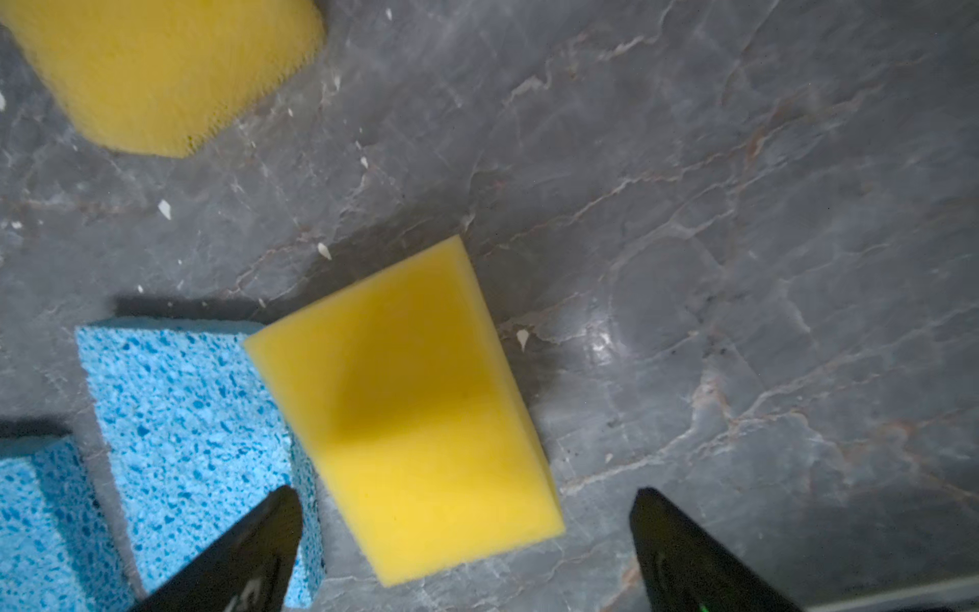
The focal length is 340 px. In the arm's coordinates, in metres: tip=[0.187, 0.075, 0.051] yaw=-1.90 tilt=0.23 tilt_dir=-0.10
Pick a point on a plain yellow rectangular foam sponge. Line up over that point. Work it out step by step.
Plain yellow rectangular foam sponge: at (408, 409)
Going straight down, the gripper lands at: (476, 464)
Error right in the image ~ -0.021 m
Error up in the image ~ 0.017 m
Image right, in the arm's axes = (cos(yaw), sin(yaw)) = (cos(-1.90), sin(-1.90)) = (-0.323, -0.946)
Image up, in the arm's axes = (-sin(yaw), cos(yaw)) = (0.946, -0.323)
Move = error right * image right + error up * image up = -0.021 * (-0.323, -0.946) + 0.017 * (0.946, -0.323) = (0.023, 0.014) m
New position = tip + move = (0.187, 0.075) + (0.023, 0.014) = (0.210, 0.089) m
Distance to move = sqrt(0.023**2 + 0.014**2) = 0.027 m
Lined up to begin with (within 0.02 m)? 0.027 >= 0.02, so no
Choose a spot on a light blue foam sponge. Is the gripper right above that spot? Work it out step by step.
Light blue foam sponge: at (180, 414)
Going straight down, the gripper lands at: (476, 464)
Error right in the image ~ -0.113 m
Error up in the image ~ 0.003 m
Image right, in the arm's axes = (cos(yaw), sin(yaw)) = (cos(-1.90), sin(-1.90)) = (-0.323, -0.946)
Image up, in the arm's axes = (-sin(yaw), cos(yaw)) = (0.946, -0.323)
Move = error right * image right + error up * image up = -0.113 * (-0.323, -0.946) + 0.003 * (0.946, -0.323) = (0.039, 0.106) m
New position = tip + move = (0.187, 0.075) + (0.039, 0.106) = (0.226, 0.181) m
Distance to move = sqrt(0.039**2 + 0.106**2) = 0.113 m
Lined up (within 0.02 m)? 0.113 >= 0.02, so no
